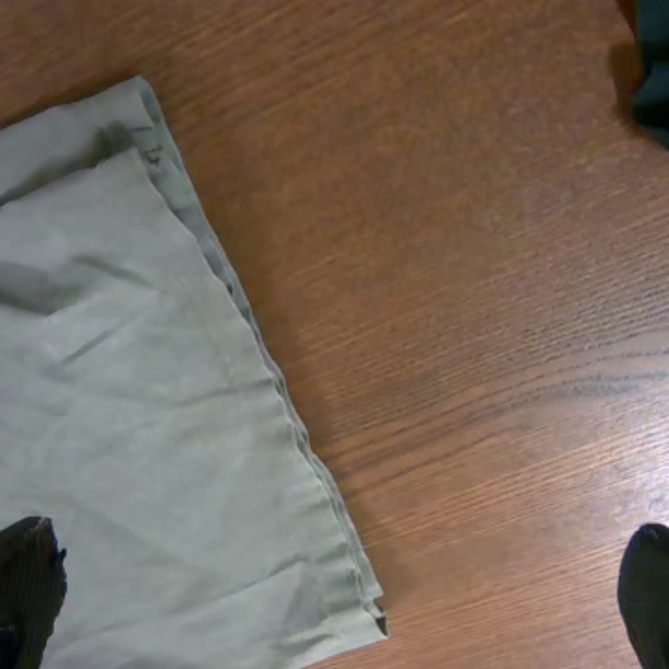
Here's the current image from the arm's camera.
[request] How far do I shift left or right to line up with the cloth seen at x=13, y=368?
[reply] Something like 156 mm left.
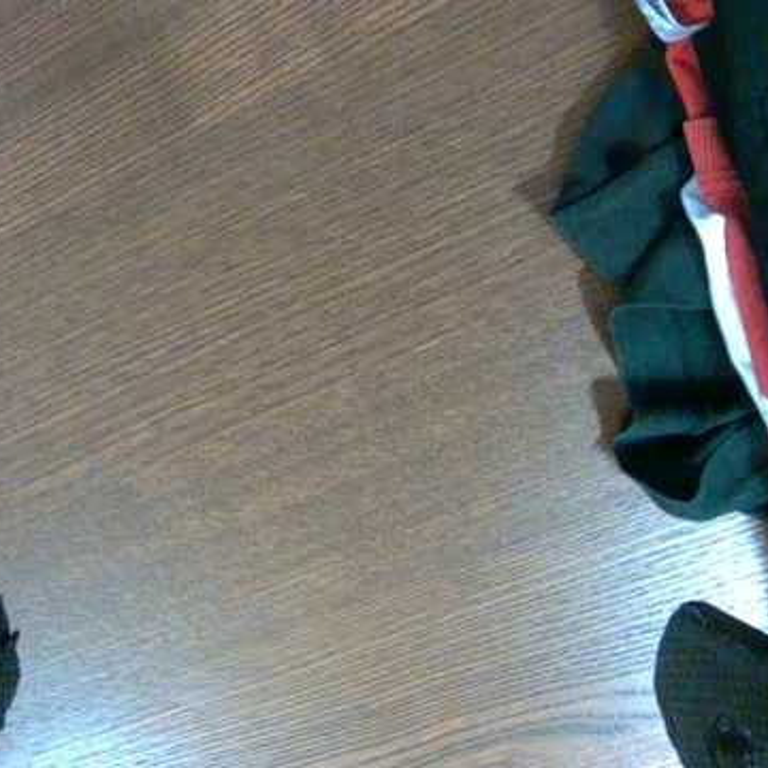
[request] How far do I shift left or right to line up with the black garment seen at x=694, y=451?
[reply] Something like 124 mm right.
